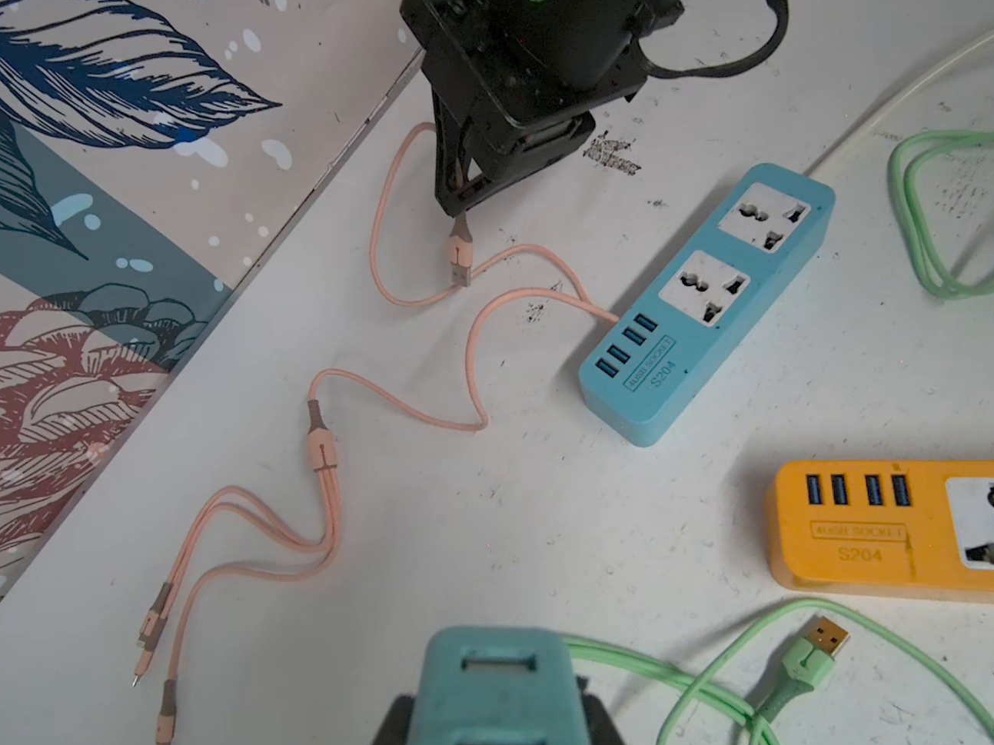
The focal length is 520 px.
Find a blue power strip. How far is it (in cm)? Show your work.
Pixel: (746, 253)
Endpoints: (604, 420), (807, 178)
Apparent size = sqrt((807 - 604)^2 + (420 - 178)^2) = 316 px
Real size: about 16.2 cm
Depth = focal length * real size / apparent size = 520 * 16.2 / 316 = 26.7 cm
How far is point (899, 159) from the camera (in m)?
0.30
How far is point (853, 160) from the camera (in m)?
0.31
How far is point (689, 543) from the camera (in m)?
0.26
